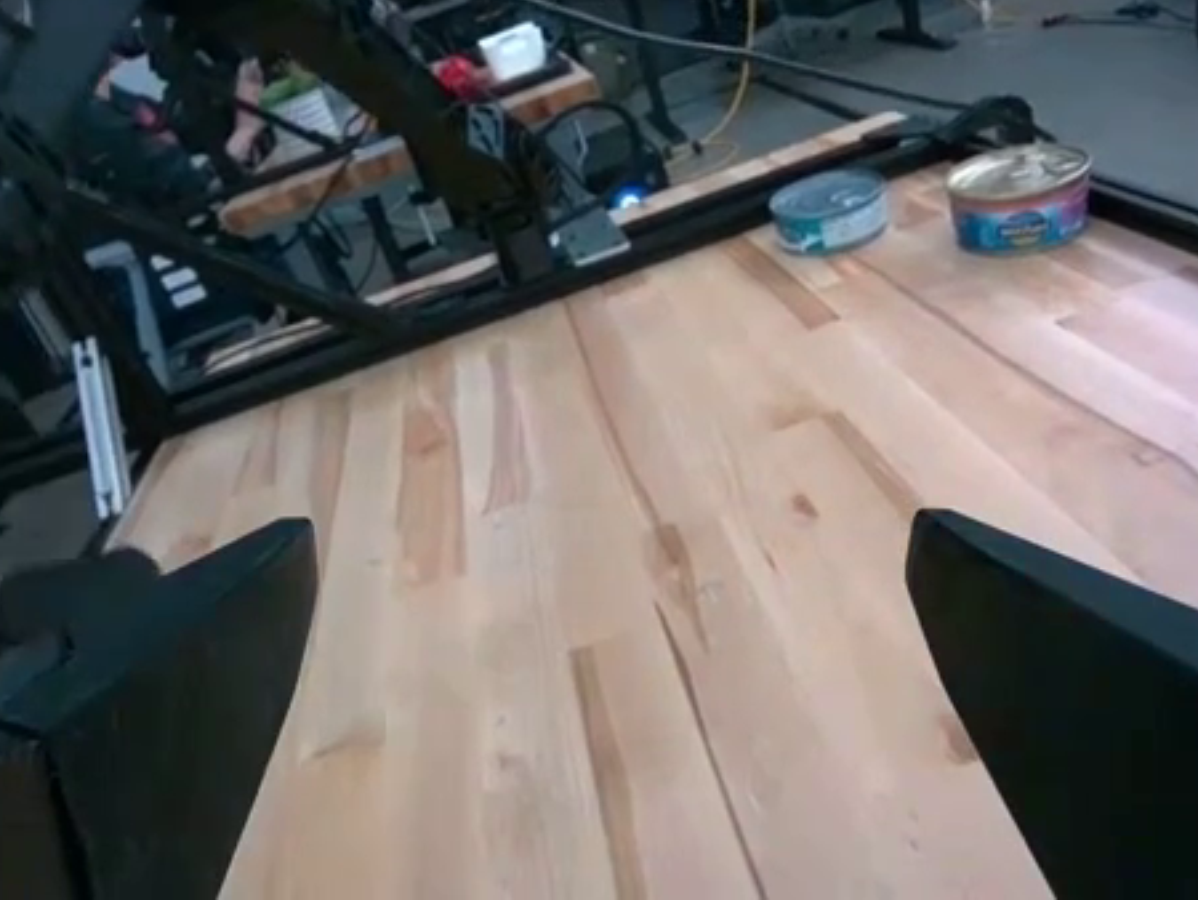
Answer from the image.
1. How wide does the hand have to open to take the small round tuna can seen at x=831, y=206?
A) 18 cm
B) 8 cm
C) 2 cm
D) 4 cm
B
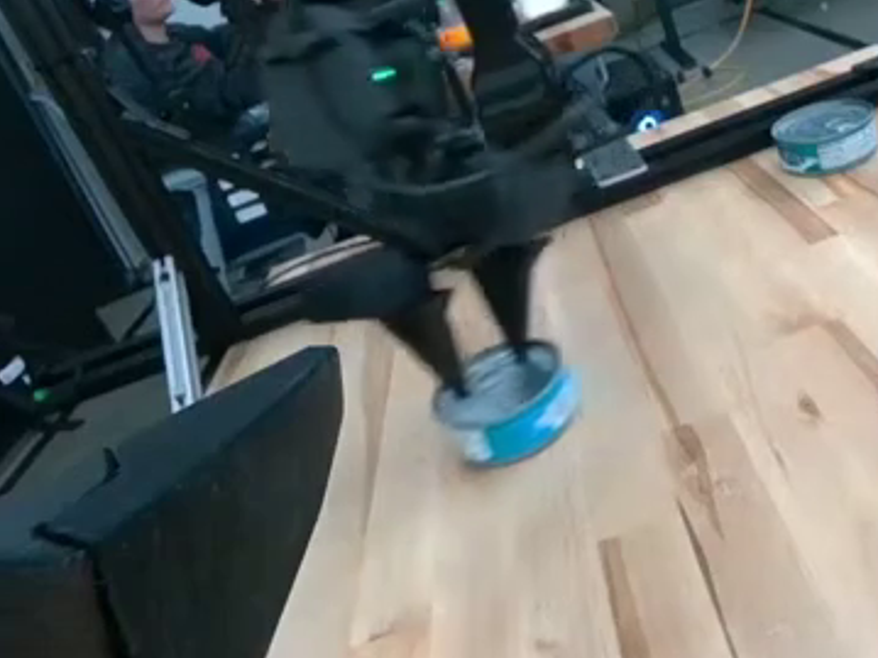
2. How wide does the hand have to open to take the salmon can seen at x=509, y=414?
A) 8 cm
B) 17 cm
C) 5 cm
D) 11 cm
A
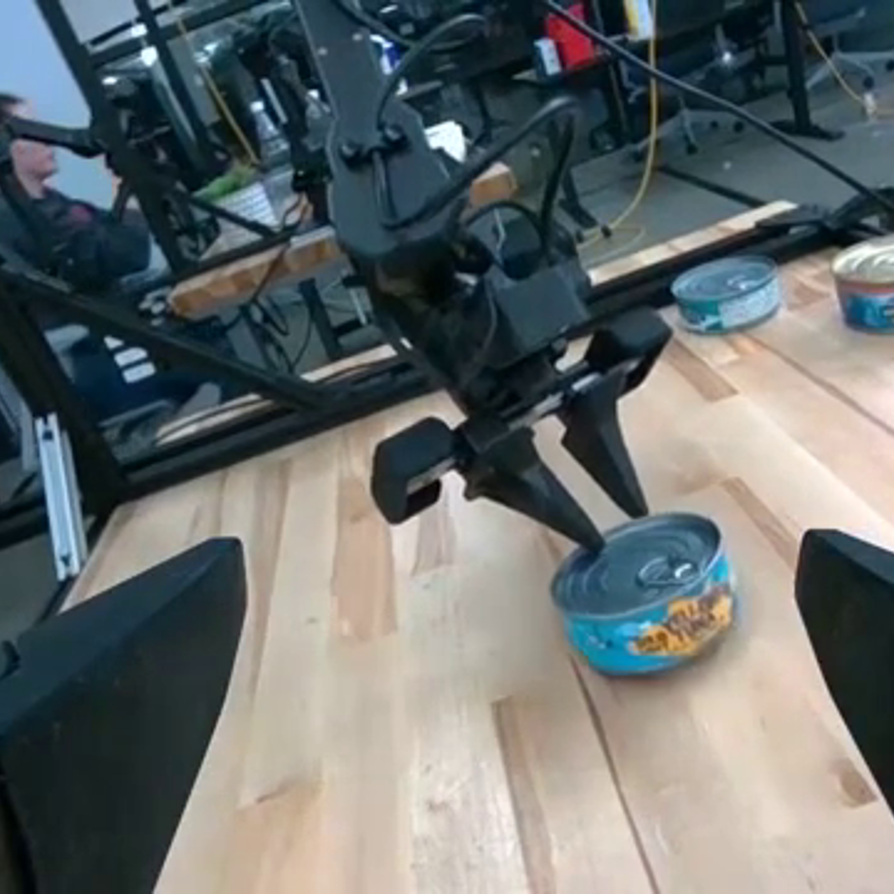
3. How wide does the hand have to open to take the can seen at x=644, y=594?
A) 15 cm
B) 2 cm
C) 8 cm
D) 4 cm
C
